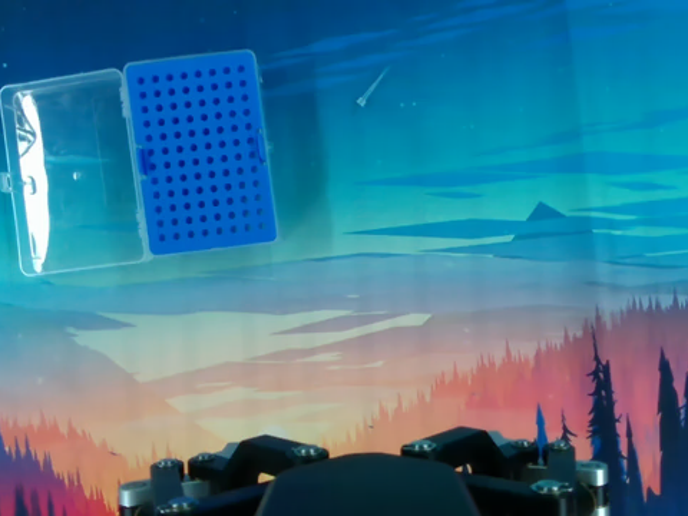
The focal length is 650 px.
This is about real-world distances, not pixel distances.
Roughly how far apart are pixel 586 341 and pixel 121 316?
320mm

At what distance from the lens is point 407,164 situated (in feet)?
1.456

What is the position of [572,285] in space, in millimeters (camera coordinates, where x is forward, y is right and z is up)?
(441, 158, -19)

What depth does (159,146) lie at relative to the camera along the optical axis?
1.363 feet

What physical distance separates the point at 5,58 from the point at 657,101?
1.458 feet

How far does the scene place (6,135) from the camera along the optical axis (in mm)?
449

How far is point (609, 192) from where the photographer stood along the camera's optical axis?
17.35 inches

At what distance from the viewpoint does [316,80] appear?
0.445 metres

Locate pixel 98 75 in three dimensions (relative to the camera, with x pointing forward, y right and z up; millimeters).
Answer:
(448, -165, 123)

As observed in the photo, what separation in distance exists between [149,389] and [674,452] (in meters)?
0.364

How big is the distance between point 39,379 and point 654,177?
0.442 m

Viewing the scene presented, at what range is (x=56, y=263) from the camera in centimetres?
44.8

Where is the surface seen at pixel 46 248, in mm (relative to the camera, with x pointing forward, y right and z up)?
(449, -201, 6)

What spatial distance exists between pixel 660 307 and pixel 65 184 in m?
0.415

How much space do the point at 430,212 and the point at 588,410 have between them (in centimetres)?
17.5

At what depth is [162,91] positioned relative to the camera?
413 millimetres

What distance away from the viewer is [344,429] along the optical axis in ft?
1.459

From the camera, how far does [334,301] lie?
44.5 centimetres
